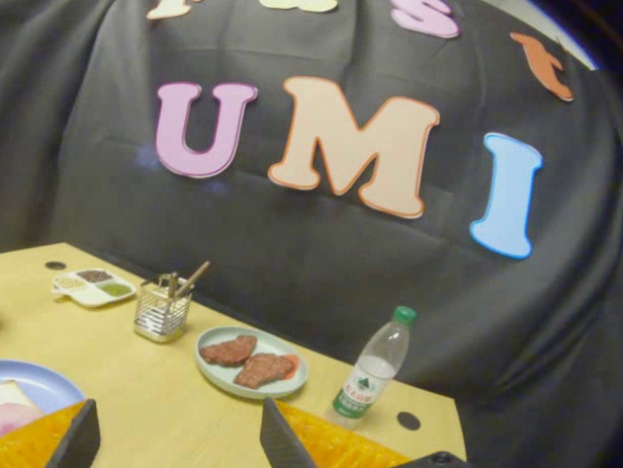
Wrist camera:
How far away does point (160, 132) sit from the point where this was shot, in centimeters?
79.7 centimeters
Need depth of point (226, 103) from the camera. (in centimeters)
75.3 centimeters
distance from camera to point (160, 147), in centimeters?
80.6 centimeters
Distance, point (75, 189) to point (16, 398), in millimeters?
849 millimeters
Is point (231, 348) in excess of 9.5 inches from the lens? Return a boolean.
true
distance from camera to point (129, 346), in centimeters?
46.6 centimeters
